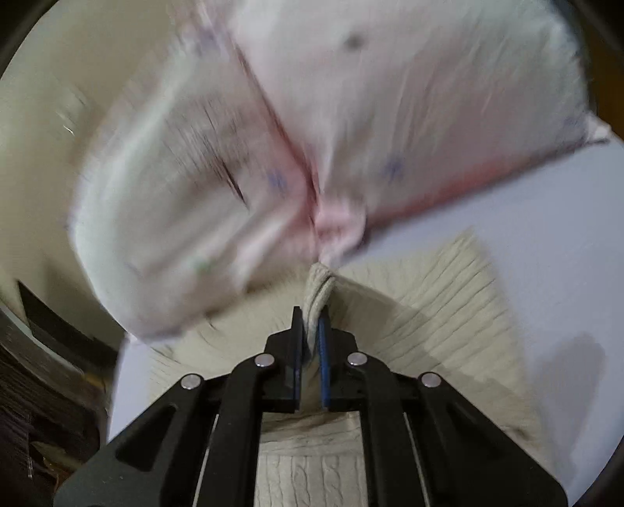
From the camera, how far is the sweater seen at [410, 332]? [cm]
Looks like 15.5 centimetres.

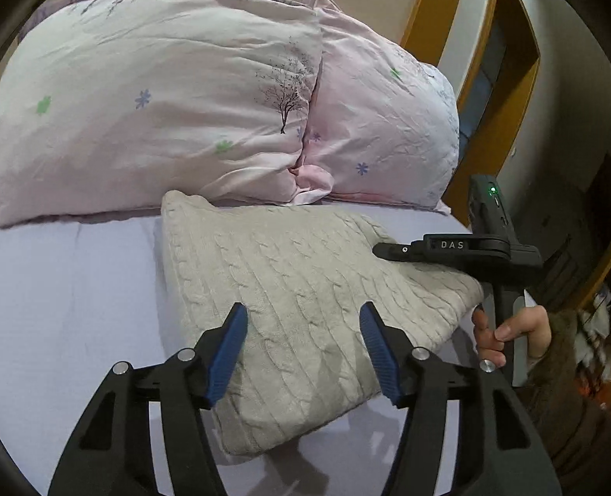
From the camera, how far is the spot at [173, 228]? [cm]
Looks like 17.3 centimetres.

